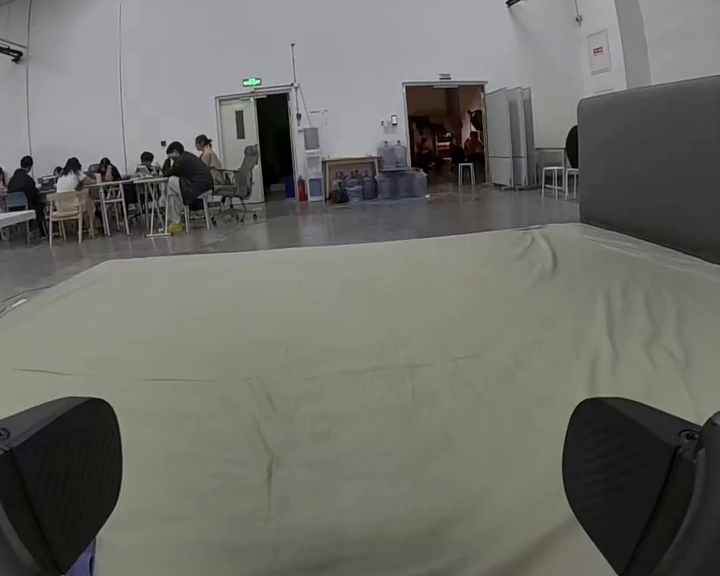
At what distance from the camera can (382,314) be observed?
827 mm

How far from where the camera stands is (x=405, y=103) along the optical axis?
6657 mm

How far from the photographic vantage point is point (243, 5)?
5.676m

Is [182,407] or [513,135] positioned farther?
[513,135]

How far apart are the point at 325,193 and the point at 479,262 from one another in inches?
229.91

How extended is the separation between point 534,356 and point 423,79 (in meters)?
7.188

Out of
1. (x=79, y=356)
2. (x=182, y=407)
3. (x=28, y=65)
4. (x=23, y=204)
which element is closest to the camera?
(x=182, y=407)

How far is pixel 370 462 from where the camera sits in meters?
0.430

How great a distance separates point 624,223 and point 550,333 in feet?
2.734

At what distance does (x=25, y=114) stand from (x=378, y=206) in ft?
25.091

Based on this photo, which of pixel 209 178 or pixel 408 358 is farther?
pixel 209 178

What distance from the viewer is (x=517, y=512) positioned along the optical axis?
0.335 metres

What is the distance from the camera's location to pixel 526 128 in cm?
600.8

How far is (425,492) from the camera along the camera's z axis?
1.249ft

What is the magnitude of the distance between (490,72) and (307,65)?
3.587m

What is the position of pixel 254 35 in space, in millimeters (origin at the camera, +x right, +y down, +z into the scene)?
(-1909, -4514, 5915)

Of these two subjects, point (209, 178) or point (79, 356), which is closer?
point (79, 356)

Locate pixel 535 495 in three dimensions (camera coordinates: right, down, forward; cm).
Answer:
(17.6, 21.8, 34.9)

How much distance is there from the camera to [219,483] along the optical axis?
0.395 meters

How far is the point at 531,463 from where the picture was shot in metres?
0.394

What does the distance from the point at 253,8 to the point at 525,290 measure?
7375 millimetres

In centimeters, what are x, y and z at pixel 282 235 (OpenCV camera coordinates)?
(-86.7, -57.6, 434.5)

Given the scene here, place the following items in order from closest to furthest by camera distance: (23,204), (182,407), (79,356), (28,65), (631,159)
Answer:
1. (182,407)
2. (79,356)
3. (631,159)
4. (23,204)
5. (28,65)
